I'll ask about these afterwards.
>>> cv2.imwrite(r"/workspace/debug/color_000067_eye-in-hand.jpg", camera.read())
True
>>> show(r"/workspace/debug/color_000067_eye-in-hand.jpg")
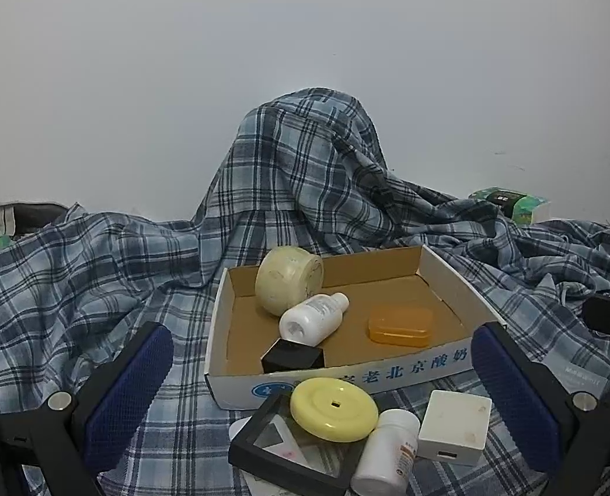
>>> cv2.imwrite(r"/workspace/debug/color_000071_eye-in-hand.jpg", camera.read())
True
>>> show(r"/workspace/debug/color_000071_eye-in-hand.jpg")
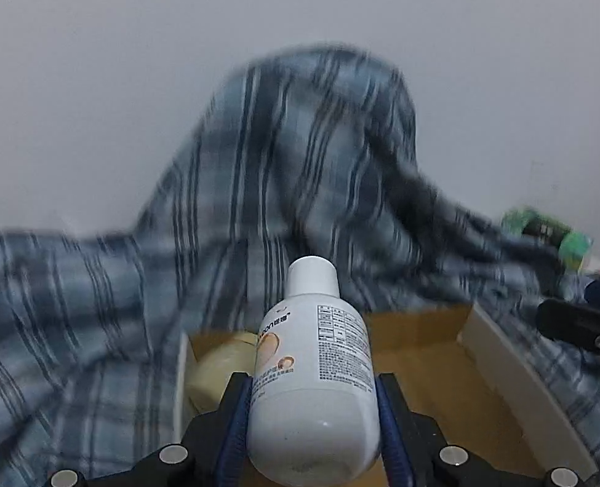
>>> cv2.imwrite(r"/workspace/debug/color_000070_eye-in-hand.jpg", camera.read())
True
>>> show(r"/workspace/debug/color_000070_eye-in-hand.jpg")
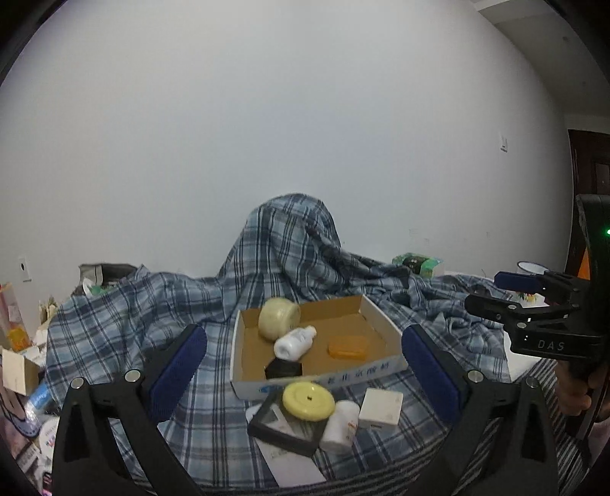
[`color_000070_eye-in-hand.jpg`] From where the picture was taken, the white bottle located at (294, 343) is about thirty-one centimetres away.
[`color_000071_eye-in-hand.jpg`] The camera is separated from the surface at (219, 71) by thirty-six centimetres.
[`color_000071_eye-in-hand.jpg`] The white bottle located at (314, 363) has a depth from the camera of ten centimetres.
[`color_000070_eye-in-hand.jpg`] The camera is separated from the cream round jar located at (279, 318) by thirty-four centimetres.
